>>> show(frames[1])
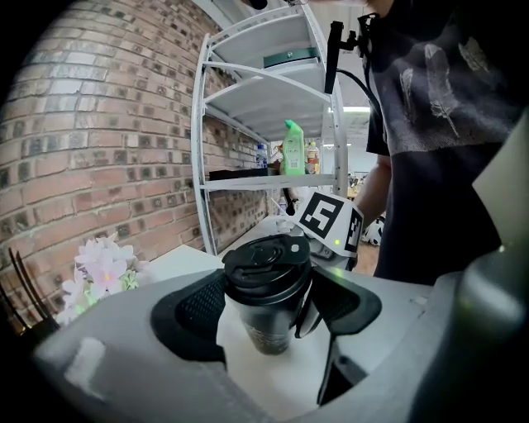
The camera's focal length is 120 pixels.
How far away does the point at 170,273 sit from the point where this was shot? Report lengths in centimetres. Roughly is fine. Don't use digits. thirty-two centimetres
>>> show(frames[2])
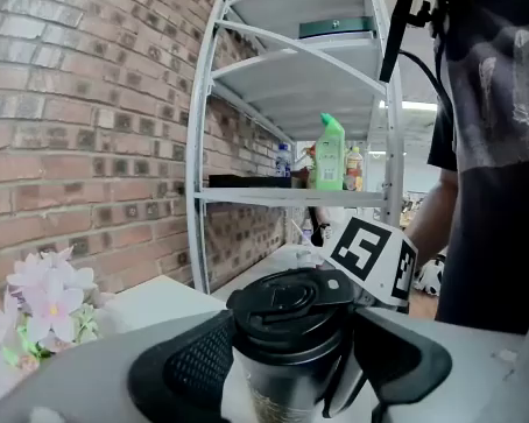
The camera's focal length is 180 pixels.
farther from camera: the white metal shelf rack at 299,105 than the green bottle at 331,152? yes
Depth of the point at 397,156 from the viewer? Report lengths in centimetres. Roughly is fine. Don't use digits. twenty-nine centimetres
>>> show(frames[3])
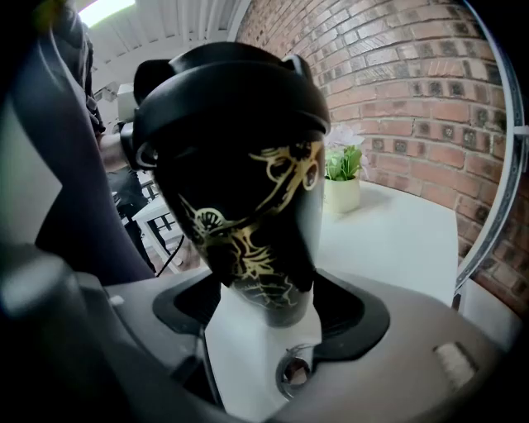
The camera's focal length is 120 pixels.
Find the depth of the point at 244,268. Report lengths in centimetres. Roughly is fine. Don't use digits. six centimetres
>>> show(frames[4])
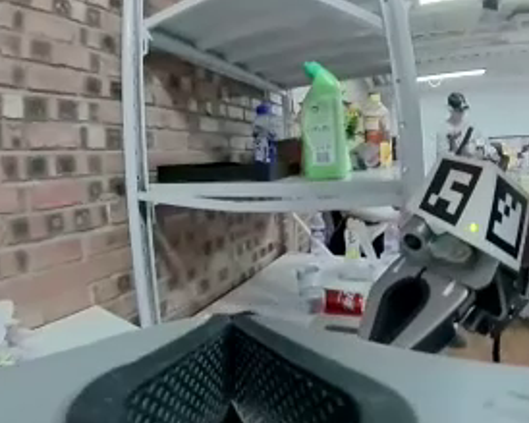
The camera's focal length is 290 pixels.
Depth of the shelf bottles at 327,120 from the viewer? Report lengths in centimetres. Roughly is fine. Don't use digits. fifty-three centimetres
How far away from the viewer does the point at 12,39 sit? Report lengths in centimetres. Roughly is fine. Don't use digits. thirty-eight centimetres
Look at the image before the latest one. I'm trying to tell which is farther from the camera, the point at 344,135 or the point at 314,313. the point at 344,135
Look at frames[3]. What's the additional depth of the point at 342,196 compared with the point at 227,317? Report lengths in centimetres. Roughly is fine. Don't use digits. thirteen centimetres
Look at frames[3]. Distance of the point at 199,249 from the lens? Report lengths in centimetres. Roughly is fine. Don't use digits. six centimetres
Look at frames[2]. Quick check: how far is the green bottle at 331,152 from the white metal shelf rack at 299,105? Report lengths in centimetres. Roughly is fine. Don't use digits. forty-four centimetres
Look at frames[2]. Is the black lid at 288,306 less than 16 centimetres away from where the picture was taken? yes
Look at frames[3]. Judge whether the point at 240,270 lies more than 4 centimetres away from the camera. yes
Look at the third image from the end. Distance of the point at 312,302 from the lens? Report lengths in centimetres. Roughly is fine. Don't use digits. nine centimetres
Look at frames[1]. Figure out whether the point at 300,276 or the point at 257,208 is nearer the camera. the point at 300,276
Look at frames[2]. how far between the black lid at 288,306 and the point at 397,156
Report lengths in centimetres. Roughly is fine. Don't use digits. thirty-six centimetres
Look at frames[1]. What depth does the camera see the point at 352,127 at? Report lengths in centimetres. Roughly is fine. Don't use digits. three hundred fifty-four centimetres
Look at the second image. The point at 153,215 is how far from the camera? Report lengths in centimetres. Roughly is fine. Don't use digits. fifty centimetres
